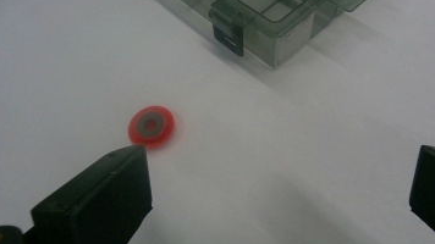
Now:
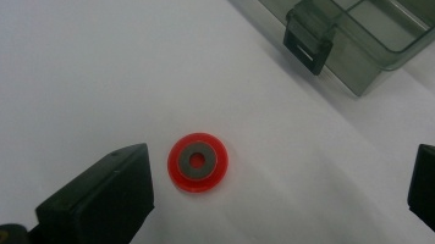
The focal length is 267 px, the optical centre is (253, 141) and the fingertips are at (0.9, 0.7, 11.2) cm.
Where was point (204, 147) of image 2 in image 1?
[156, 115]
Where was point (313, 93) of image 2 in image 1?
[241, 71]
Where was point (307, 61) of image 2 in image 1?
[232, 47]
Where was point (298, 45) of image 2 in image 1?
[225, 37]
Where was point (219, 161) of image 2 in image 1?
[167, 124]
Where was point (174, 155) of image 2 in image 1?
[133, 123]
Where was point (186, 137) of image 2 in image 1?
[142, 110]
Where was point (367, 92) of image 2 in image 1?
[277, 62]
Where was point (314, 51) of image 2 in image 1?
[231, 36]
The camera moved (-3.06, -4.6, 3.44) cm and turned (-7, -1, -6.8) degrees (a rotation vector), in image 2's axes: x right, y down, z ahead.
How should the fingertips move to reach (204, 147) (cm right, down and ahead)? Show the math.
Same point in image 1: (156, 115)
Lens distortion: small
Corrected for the turn = (156, 115) rotated by (7, 1, 6.8) degrees = (165, 71)
Shift in y = 71 − 147 = -76 px
Pixels from centre = 71 − 141 = -70 px
Depth = (focal length × move down − pixels from centre × move ahead) ÷ shift = (267 × (-4.6) − (-70) × 3.44) ÷ (-76) = (-1228.2 − (-240.8)) ÷ (-76) = -987.4 ÷ (-76) = 13.0 cm
Right of the camera = (x − centre x) × depth ÷ focal length = (204 − 253) × 13.0 ÷ 267 = -2.4 cm
Down from the camera = (y − centre y) × depth ÷ focal length = (147 − 141) × 13.0 ÷ 267 = 0.3 cm
Offset = (right, down, depth) − fingertips = (-2.4, 0.3, 13.0) − (0.9, 0.7, 11.2) = (-3.3, -0.4, 1.8) cm
Between the fingers? no
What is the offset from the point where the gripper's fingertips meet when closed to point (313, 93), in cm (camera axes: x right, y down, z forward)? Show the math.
Same point in image 1: (241, 71)
Lens distortion: small
Corrected for the turn = (241, 71) rotated by (7, 1, 6.8) degrees = (256, 34)
Shift in y = 34 − 93 = -59 px
Pixels from centre = 34 − 141 = -107 px
Depth = (focal length × move down − pixels from centre × move ahead) ÷ shift = (267 × (-4.6) − (-107) × 3.44) ÷ (-59) = (-1228.2 − (-368.08)) ÷ (-59) = -860.12 ÷ (-59) = 14.6 cm
Right of the camera = (x − centre x) × depth ÷ focal length = (313 − 253) × 14.6 ÷ 267 = 3.3 cm
Down from the camera = (y − centre y) × depth ÷ focal length = (93 − 141) × 14.6 ÷ 267 = -2.6 cm
Offset = (right, down, depth) − fingertips = (3.3, -2.6, 14.6) − (0.9, 0.7, 11.2) = (2.4, -3.3, 3.4) cm
Between the fingers? no
